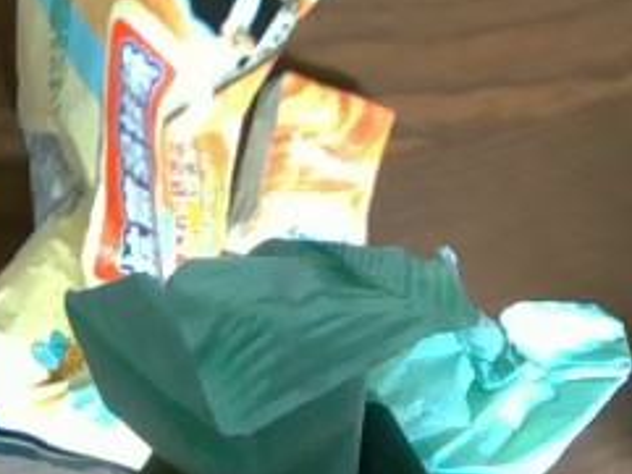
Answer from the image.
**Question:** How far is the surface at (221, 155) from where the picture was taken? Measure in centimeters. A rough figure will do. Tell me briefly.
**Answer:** The surface at (221, 155) appears at a camera distance of 32 centimeters.

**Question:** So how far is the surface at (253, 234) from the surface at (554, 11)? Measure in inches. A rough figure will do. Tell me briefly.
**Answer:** The 3D distance between the surface at (253, 234) and the surface at (554, 11) comes to 8 inches.

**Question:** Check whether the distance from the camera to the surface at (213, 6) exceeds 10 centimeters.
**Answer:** yes

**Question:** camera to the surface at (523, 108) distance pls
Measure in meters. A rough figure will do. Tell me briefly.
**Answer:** Relative to the camera, the surface at (523, 108) sits at a depth of 0.41 meters.

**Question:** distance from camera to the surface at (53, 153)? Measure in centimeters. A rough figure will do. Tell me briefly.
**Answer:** The camera is separated from the surface at (53, 153) by 27 centimeters.

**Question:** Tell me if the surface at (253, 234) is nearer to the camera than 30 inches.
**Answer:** yes

